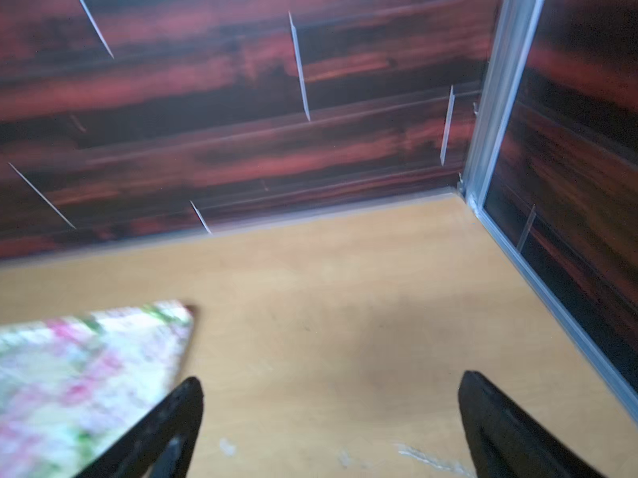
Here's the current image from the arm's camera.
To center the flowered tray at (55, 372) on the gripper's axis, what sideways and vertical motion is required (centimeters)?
32.6 to the left, 19.0 down

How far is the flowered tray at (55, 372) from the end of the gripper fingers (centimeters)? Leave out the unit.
40.7

